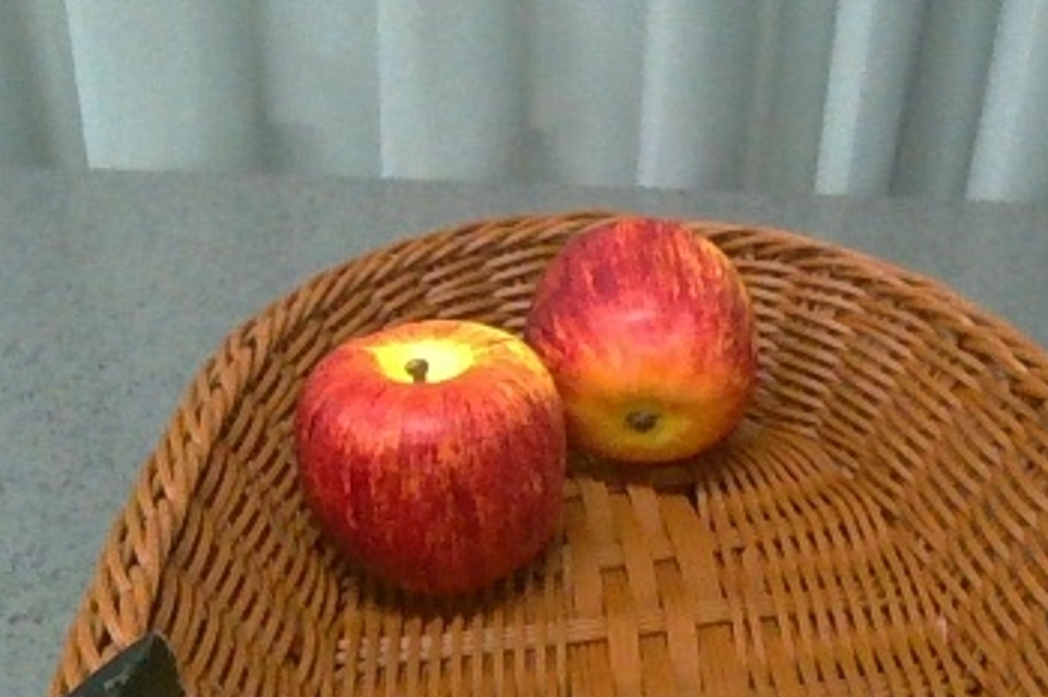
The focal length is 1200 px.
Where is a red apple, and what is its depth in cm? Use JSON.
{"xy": [429, 432], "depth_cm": 28.7}
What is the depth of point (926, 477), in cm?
35.2
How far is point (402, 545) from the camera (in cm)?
29.5
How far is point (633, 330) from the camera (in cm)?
33.6
